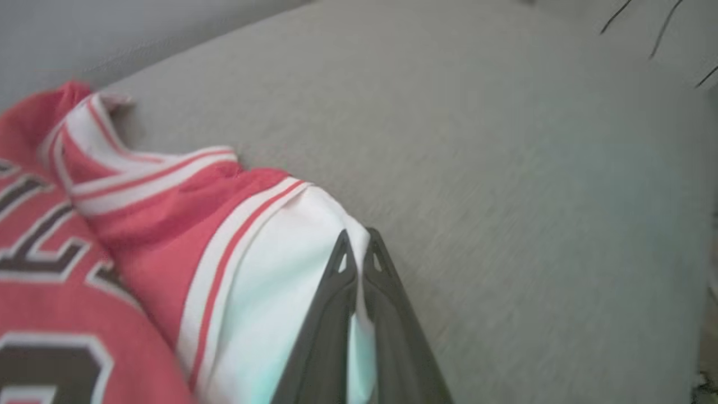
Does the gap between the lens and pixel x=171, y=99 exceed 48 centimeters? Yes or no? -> No.
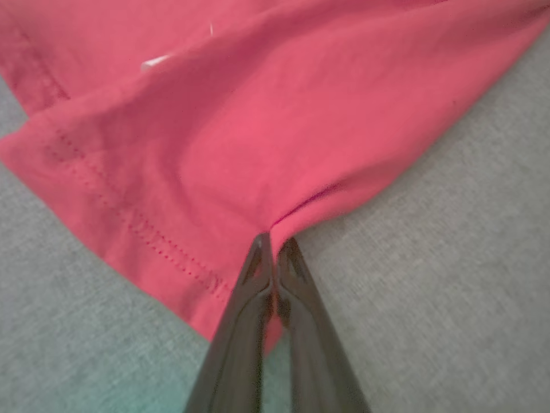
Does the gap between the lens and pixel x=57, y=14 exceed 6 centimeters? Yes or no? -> Yes.
